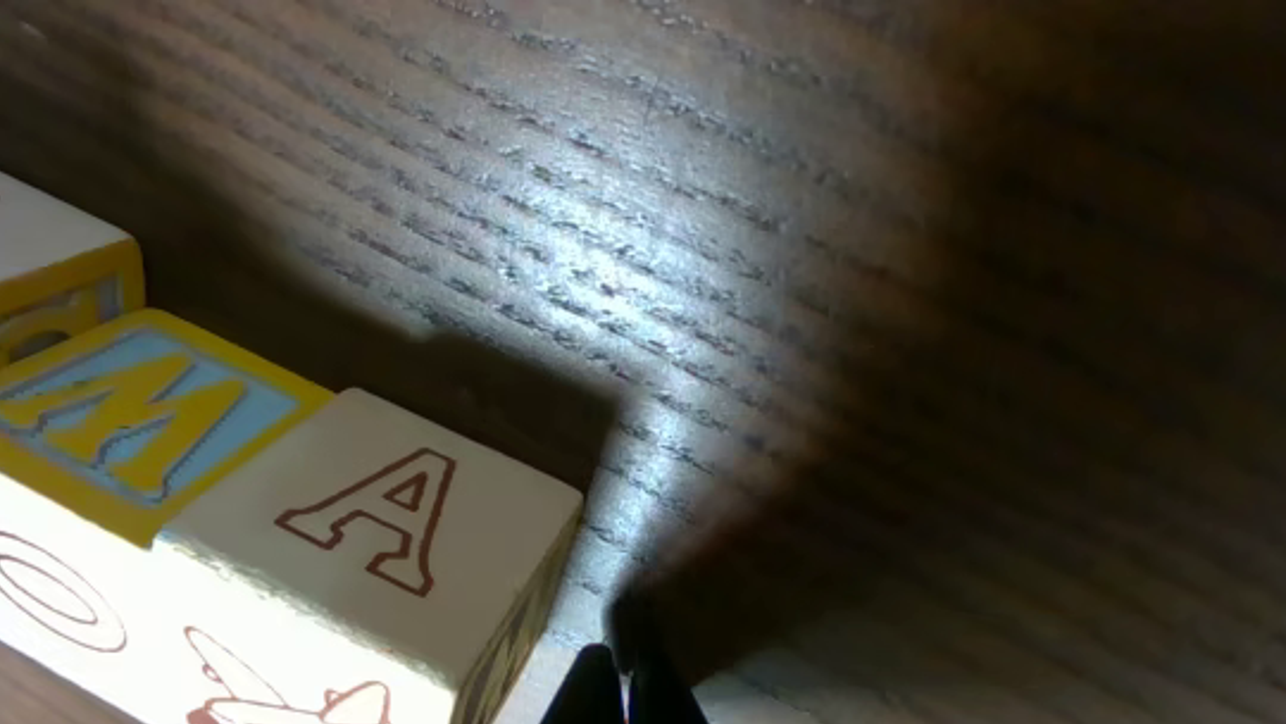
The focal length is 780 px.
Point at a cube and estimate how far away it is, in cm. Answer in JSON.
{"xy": [72, 444], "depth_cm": 7.4}
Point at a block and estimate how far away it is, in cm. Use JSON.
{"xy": [363, 560], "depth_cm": 6.9}
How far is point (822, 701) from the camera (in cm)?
8.9
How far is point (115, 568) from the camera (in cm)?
7.0
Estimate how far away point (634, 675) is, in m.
0.084
